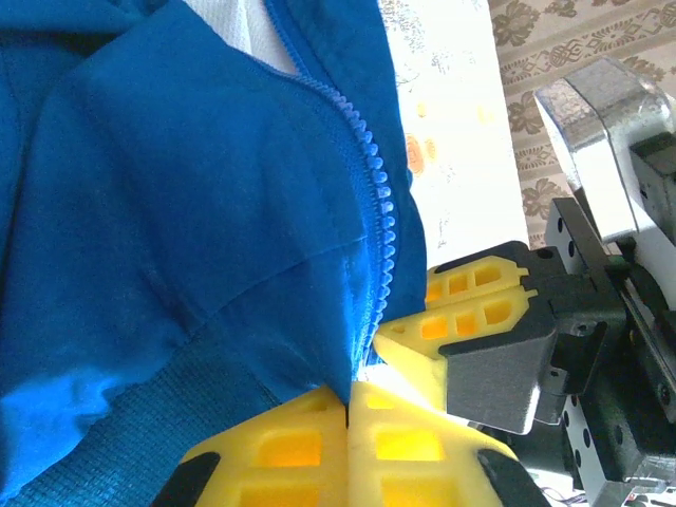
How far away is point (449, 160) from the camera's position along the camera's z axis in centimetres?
42.2

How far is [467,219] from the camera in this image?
44.5cm

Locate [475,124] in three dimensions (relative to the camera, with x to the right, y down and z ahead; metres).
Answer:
(0.165, -0.160, 0.503)

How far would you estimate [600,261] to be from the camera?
0.472ft

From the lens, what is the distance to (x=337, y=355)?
3.32 inches

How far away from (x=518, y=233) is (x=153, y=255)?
57.8 centimetres

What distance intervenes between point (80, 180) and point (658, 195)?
0.143 m

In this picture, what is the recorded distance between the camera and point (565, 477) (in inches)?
15.22

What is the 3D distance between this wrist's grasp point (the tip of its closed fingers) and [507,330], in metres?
0.069

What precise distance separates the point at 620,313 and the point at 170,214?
0.448 feet

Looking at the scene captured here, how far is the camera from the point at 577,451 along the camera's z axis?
0.155m

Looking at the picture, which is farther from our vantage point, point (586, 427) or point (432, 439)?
point (586, 427)

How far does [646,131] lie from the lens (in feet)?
0.313

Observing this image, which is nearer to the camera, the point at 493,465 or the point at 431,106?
the point at 493,465

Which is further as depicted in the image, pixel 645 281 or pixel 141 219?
pixel 645 281

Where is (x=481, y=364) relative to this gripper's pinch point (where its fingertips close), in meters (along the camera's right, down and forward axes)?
(0.046, 0.004, 0.046)

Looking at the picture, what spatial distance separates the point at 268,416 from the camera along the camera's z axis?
0.076 metres

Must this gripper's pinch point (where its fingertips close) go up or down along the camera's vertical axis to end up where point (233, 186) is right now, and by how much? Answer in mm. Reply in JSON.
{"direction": "up", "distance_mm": 52}

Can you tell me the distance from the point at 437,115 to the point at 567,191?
34.9 centimetres

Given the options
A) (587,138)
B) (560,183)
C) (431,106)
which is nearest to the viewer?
(587,138)

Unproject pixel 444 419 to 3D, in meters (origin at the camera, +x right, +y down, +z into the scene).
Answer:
(0.018, 0.030, 0.073)

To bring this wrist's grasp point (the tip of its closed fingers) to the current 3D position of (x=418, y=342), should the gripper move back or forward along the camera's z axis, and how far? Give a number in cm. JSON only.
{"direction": "forward", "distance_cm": 5.8}

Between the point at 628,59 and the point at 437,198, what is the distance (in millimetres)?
421

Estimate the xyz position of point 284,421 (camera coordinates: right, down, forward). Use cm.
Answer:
(-1.0, 3.0, 7.4)

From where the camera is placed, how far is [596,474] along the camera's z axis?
13.7cm

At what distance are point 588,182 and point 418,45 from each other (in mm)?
342

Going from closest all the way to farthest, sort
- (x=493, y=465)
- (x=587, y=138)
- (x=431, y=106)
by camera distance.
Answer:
(x=493, y=465) < (x=587, y=138) < (x=431, y=106)
